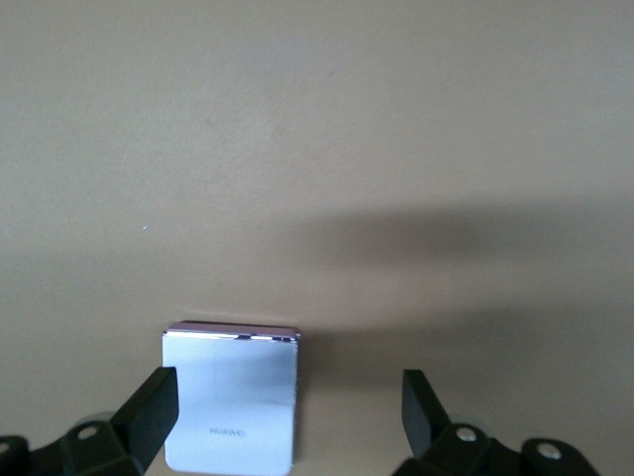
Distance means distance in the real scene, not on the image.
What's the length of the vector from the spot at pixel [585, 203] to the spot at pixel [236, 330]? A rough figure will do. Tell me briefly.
The distance is about 8 in.
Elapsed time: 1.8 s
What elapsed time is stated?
1.8 s
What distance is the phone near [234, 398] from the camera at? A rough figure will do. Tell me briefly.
It's 8 in away.
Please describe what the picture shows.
A pale, glossy, rectangular device marked Huawei is near the bottom of the view against a plain beige-grey surface with soft shadows, with black gripper fingers on either side.
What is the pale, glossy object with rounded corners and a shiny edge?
A Huawei-branded device, resembling a phone
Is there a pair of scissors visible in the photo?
No
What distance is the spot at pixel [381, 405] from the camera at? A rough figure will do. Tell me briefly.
The depth is 9 in.
